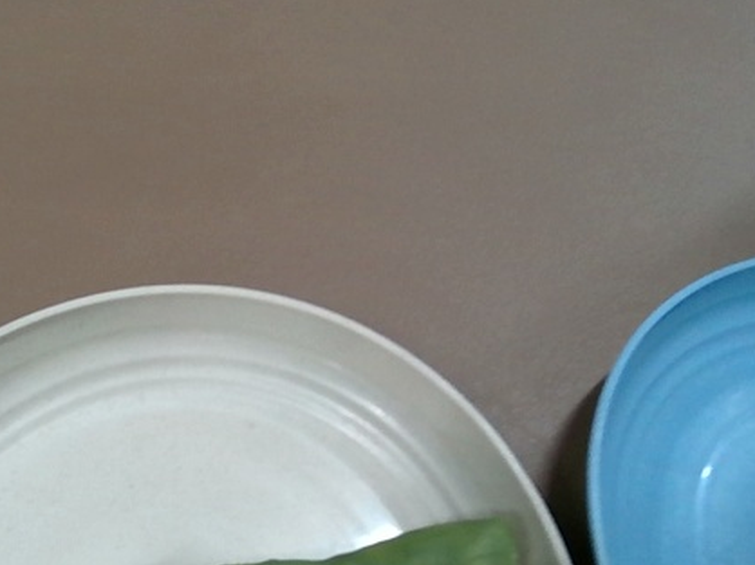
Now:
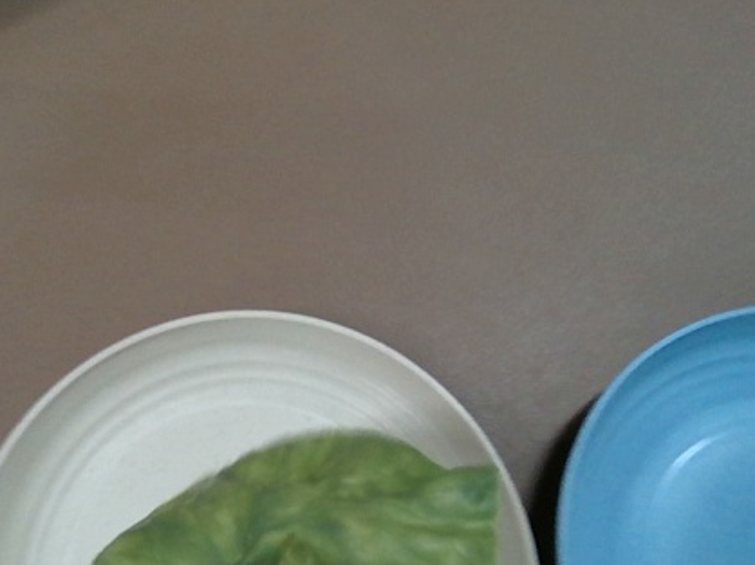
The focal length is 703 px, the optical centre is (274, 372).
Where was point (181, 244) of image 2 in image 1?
[86, 238]
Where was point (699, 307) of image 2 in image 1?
[696, 285]
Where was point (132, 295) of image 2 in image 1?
[24, 295]
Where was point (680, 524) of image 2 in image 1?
[730, 529]
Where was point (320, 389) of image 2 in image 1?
[264, 386]
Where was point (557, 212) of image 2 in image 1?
[521, 194]
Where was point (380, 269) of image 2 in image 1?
[327, 258]
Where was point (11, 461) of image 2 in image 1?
out of view
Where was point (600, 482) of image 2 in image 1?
[628, 479]
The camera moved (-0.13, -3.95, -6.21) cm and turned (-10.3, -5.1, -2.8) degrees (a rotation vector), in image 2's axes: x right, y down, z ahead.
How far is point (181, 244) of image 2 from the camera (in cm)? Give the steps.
In image 1: (86, 238)
Lens distortion: small
Corrected for the turn = (86, 238) rotated by (10.3, 5.1, 2.8) degrees = (154, 97)
Shift in y = 97 - 244 = -147 px
Pixels from centre = 97 - 372 = -275 px
Depth = (focal length · move down - pixels from centre · move ahead) / shift = (703 · (-3.95) - (-275) · (-6.21)) / (-147) = (-2776.85 - 1707.75) / (-147) = -4484.6 / (-147) = 30.5 cm
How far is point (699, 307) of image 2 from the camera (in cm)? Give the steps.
In image 1: (696, 285)
Lens distortion: small
Corrected for the turn = (696, 285) rotated by (10.3, 5.1, 2.8) degrees = (813, 167)
Shift in y = 167 - 307 = -140 px
Pixels from centre = 167 - 372 = -205 px
Depth = (focal length · move down - pixels from centre · move ahead) / shift = (703 · (-3.95) - (-205) · (-6.21)) / (-140) = (-2776.85 - 1273.05) / (-140) = -4049.9 / (-140) = 28.9 cm
